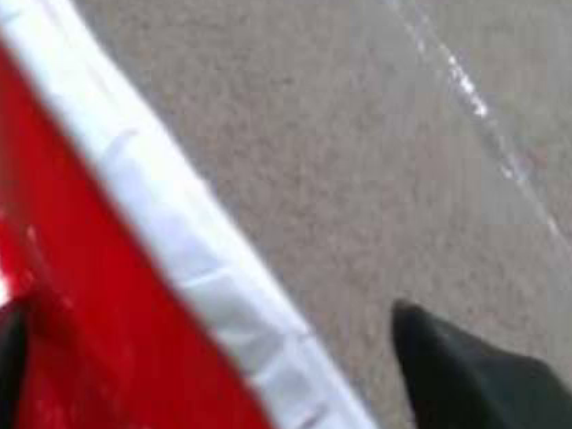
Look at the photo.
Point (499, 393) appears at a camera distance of 9.9 centimetres.
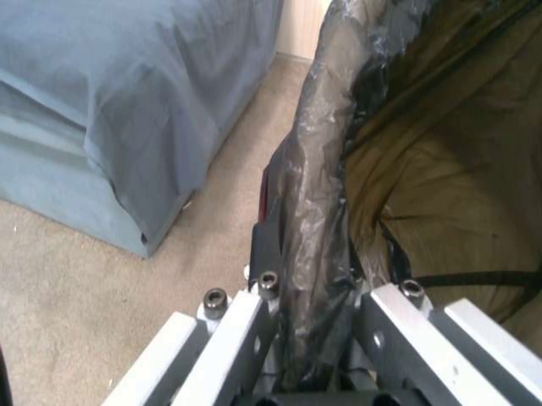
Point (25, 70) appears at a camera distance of 25.4 centimetres.
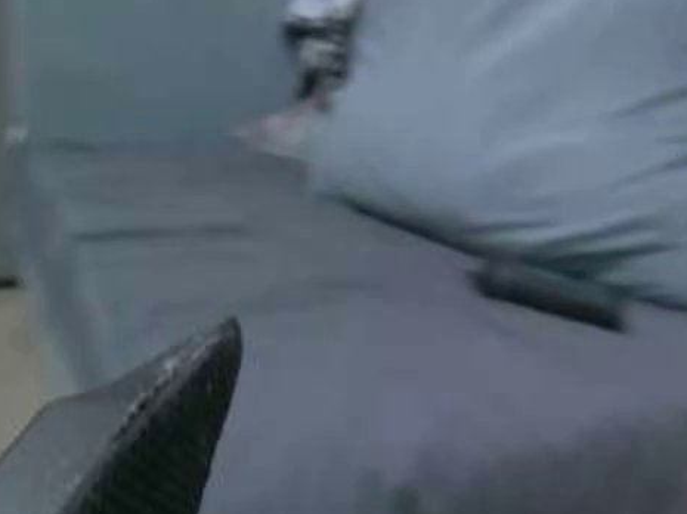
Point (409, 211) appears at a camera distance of 103.6 centimetres.
